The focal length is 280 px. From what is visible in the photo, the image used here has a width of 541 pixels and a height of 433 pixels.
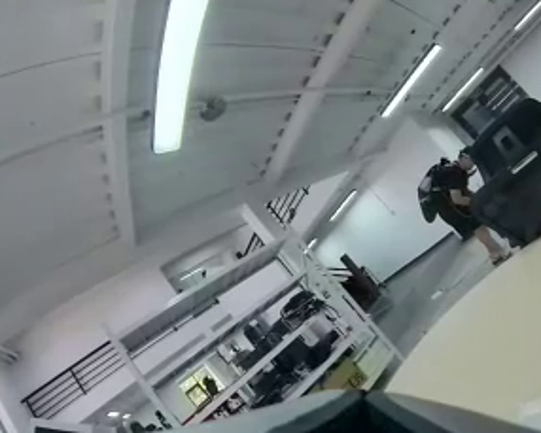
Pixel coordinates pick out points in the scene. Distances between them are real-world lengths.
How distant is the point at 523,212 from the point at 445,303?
2.593 meters

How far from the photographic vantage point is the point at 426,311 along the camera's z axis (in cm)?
288.3

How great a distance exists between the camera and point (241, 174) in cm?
311.0

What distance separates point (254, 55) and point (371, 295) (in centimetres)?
370.5

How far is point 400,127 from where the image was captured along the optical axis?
12.343 ft

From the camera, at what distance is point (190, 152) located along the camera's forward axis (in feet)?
7.838

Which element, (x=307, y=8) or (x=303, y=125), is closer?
(x=307, y=8)

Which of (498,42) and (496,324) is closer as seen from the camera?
(496,324)

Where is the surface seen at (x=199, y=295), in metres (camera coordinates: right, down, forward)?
(-0.573, 0.606, 2.280)

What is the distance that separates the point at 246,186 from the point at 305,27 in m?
1.754

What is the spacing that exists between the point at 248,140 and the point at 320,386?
2.188 m

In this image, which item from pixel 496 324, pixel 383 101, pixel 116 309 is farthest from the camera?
pixel 116 309

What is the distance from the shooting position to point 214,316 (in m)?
7.047

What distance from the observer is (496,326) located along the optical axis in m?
0.429

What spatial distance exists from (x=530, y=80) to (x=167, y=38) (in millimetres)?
5288

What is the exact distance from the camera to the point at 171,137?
5.499 feet

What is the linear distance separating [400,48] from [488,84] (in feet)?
6.896

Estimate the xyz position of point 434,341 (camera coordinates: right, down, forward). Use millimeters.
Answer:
(410, 326, 613)

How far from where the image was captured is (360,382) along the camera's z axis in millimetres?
1967

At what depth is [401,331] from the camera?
2838mm

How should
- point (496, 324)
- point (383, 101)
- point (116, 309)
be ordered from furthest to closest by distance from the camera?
point (116, 309) → point (383, 101) → point (496, 324)

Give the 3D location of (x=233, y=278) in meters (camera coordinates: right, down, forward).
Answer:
(-0.335, 0.537, 2.559)

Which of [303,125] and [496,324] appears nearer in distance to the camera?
[496,324]
